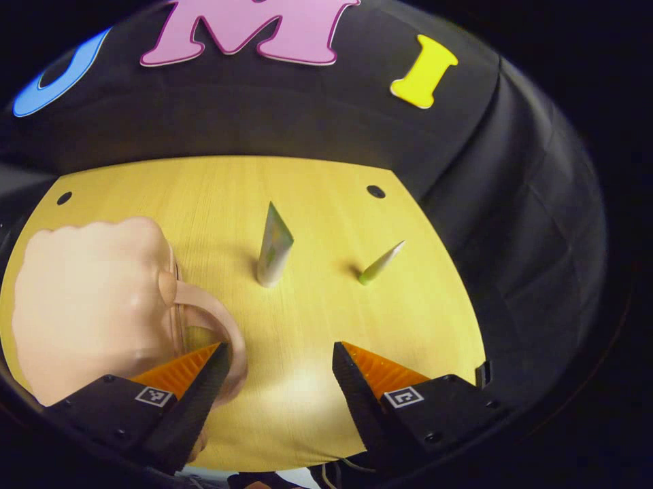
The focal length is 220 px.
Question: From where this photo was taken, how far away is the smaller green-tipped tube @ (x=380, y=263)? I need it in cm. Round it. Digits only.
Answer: 32

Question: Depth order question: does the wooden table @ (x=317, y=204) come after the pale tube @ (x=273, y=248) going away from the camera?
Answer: Yes

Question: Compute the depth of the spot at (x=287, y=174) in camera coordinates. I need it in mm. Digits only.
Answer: 469

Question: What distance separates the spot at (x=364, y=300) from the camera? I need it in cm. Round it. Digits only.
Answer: 35

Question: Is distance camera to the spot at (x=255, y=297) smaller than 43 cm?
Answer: Yes

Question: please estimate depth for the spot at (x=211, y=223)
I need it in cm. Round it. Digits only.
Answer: 34

